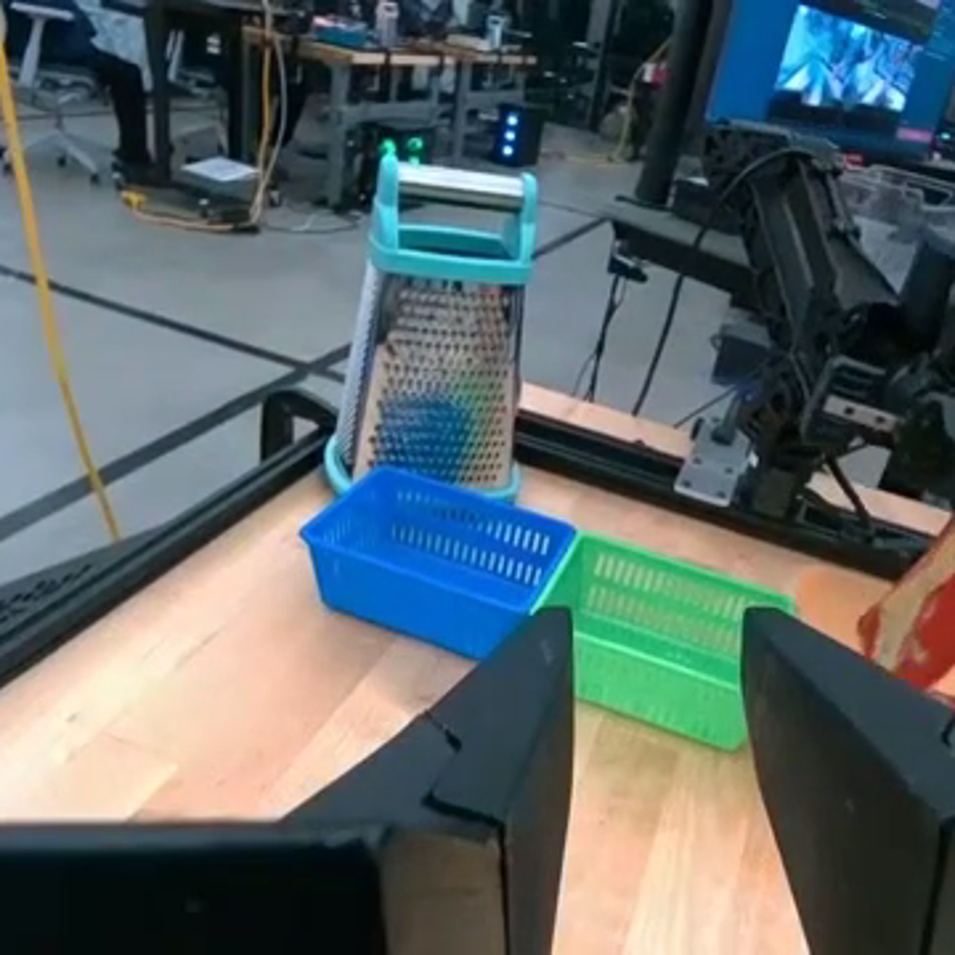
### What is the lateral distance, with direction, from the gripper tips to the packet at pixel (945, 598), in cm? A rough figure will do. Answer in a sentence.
Laterally, the packet at pixel (945, 598) lies away from the gripper tips by 17 cm to the right.

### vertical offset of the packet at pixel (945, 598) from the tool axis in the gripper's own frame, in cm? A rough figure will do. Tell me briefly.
You'd move 14 cm down.

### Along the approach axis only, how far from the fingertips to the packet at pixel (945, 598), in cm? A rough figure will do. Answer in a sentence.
Along the tool axis, the packet at pixel (945, 598) sits beyond the tool tip by 28 cm.

